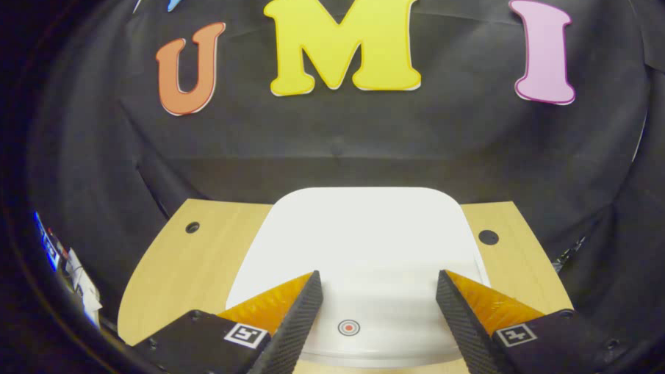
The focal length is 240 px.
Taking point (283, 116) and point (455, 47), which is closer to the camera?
point (455, 47)

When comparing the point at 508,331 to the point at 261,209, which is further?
the point at 261,209

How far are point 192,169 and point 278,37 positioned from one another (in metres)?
0.540

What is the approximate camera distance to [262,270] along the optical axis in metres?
0.185

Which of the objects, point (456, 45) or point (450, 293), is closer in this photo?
point (450, 293)

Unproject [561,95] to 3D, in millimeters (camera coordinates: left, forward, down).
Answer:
(-479, 281, -229)

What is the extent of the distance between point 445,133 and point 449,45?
224 mm

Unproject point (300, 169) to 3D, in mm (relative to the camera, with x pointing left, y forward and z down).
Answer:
(86, 611, -51)

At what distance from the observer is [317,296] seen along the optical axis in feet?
0.478

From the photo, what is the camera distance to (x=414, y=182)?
1.847 ft

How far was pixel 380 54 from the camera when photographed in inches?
15.64

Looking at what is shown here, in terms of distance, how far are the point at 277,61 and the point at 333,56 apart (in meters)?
0.134

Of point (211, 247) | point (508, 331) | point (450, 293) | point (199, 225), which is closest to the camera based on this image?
point (508, 331)

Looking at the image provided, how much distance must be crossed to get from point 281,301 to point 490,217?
24.44 inches

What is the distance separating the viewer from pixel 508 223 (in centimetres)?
49.8

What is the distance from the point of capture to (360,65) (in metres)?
0.425

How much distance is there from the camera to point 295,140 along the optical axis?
567 mm

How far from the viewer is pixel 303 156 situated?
0.585m

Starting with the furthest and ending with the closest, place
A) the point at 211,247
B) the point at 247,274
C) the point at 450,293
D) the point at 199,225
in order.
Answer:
the point at 199,225, the point at 211,247, the point at 247,274, the point at 450,293

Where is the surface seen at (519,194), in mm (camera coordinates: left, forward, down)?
(-539, 524, 30)

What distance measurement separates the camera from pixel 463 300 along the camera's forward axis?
0.097 meters

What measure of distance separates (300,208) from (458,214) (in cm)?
16.2

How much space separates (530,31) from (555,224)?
0.712m
